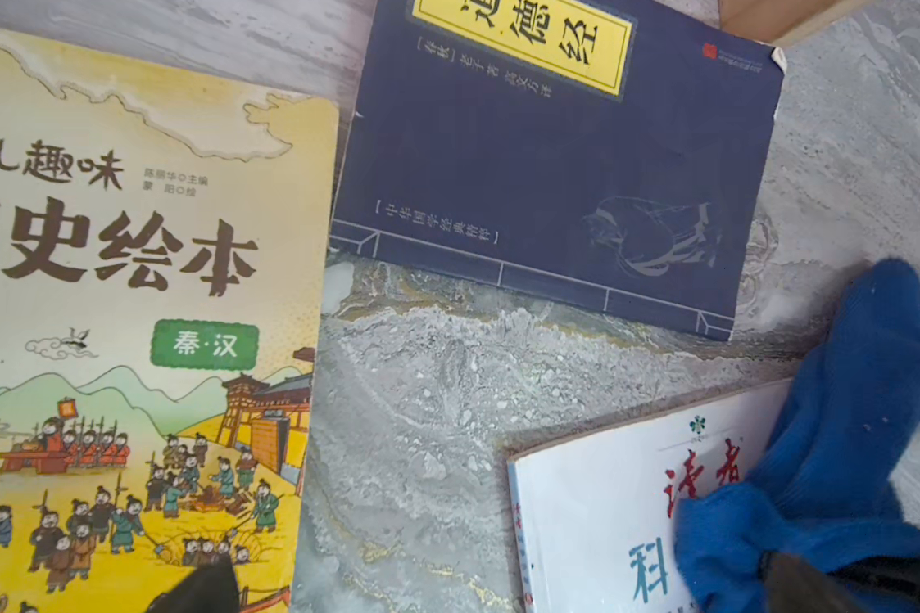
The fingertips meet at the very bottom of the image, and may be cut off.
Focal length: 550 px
For a straight-on approach to the book seen at (560,124), what lateral and vertical repositioning does the gripper need first, in centimeters?
Right 2.4 centimeters / up 3.7 centimeters

In gripper-forward terms, how far away is the cloth seen at (812,506) from the tips, in centimeters?
10.6 centimeters

Operator question: is the cloth seen at (812,506) to the gripper's left in this view? Yes or no?
No

tcp to the book seen at (560,124) along the approach axis, how far
[centimeters]
16.8 centimeters

